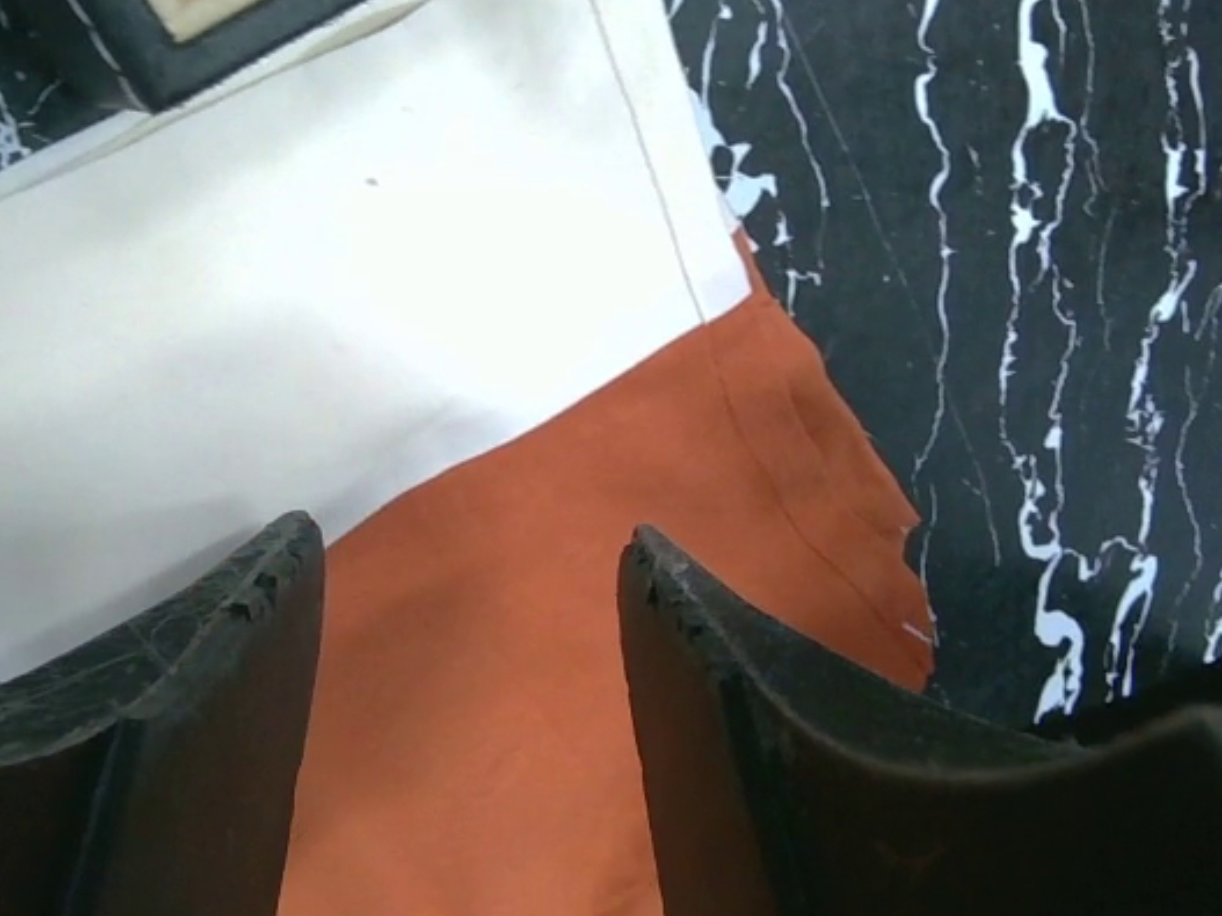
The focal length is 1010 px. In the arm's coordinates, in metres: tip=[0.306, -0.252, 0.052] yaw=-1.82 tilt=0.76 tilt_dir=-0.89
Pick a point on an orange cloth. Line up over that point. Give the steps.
Orange cloth: at (469, 840)
Where the gripper would land: (376, 474)
Error right in the image ≈ 0.019 m
Error up in the image ≈ -0.084 m
Image right, in the arm's axes = (cos(yaw), sin(yaw)) = (cos(-1.82), sin(-1.82)) = (-0.247, -0.969)
Image up, in the arm's axes = (-sin(yaw), cos(yaw)) = (0.969, -0.247)
Move = error right × image right + error up × image up = 0.019 × (-0.247, -0.969) + (-0.084) × (0.969, -0.247) = (-0.086, 0.002) m
Target = tip + move = (0.306, -0.252) + (-0.086, 0.002) = (0.220, -0.250) m
Length of the move = √((-0.086)² + 0.002²) = 0.086 m
Lined up to begin with (within 0.02 m)? 0.086 ≥ 0.02, so no
